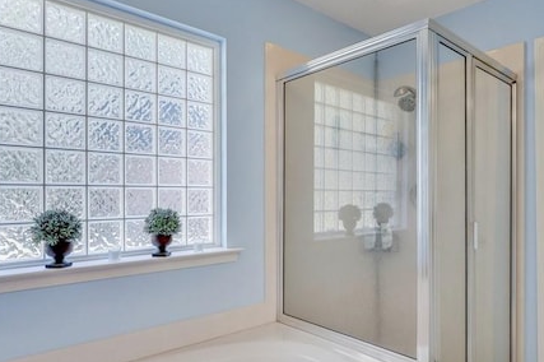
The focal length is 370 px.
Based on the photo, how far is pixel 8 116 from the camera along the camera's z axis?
1584 millimetres

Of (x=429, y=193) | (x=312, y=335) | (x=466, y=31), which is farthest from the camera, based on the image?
(x=466, y=31)

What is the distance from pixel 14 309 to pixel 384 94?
1.78 metres

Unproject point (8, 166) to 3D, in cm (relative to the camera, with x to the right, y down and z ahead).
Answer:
(-101, -5, 158)

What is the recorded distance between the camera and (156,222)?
1.80 m

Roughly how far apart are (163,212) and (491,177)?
5.61ft

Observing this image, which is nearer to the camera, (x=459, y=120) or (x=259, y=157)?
(x=459, y=120)

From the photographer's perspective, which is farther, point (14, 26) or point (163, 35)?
point (163, 35)

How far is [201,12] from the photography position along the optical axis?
201cm

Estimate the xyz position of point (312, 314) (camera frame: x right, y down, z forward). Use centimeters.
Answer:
(24, 75, 205)

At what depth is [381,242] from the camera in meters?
1.82

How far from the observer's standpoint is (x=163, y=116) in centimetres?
197

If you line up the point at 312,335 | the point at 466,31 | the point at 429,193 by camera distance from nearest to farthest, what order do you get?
1. the point at 429,193
2. the point at 312,335
3. the point at 466,31

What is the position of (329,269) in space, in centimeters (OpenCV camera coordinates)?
(33, 50, 207)

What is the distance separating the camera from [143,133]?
1.91 m

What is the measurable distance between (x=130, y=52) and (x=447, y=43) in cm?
148

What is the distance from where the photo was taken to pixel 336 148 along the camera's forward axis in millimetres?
2037

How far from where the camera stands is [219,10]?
6.78ft

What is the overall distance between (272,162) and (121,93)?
85cm

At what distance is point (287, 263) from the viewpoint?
2223mm

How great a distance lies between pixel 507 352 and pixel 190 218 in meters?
1.98

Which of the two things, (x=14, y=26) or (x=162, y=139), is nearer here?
(x=14, y=26)

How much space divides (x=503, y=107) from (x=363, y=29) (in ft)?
3.92
